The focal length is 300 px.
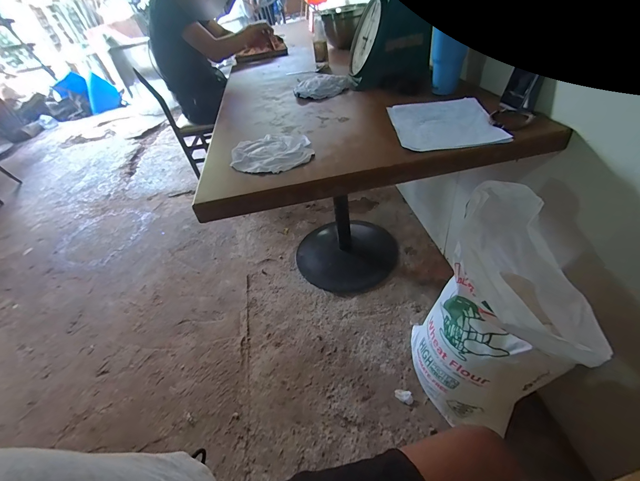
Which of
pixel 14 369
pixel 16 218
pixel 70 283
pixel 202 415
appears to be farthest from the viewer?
pixel 16 218

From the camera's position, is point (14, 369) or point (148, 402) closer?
point (148, 402)

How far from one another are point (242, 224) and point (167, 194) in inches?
29.49

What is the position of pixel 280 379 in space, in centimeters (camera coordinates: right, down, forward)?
(-14.0, 49.1, 106.9)

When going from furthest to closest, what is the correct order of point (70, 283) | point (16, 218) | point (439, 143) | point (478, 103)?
point (16, 218), point (70, 283), point (478, 103), point (439, 143)

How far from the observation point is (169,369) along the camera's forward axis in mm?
1156

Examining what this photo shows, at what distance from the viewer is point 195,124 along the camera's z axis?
183.1cm

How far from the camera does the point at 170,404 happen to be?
1059 mm

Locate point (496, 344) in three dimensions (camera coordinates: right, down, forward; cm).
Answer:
(37.9, 22.4, 64.9)

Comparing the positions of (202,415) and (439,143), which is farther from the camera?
(202,415)

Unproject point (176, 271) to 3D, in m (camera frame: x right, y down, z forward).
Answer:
(-0.737, 0.158, 1.550)

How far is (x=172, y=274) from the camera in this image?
1.540 meters

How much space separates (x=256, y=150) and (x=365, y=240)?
0.885m

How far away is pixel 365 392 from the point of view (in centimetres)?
99.6

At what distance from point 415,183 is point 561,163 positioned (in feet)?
2.634

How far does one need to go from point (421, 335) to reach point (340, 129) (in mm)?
626

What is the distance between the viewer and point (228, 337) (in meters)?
1.220

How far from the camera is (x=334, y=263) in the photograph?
140.1 centimetres

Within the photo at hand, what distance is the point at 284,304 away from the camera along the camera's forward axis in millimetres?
1306

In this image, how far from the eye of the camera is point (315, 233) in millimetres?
1561

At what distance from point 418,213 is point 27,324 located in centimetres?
193.1

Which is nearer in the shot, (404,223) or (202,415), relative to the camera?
(202,415)

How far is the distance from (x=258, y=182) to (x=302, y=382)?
0.741 m
